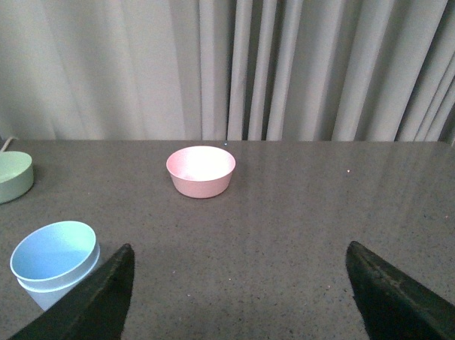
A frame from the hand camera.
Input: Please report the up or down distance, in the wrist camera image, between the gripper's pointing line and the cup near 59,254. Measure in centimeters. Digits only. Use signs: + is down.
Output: 16.2
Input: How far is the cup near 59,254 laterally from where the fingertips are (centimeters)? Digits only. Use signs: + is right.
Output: -17.9
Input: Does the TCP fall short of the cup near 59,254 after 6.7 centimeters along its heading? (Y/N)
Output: Y
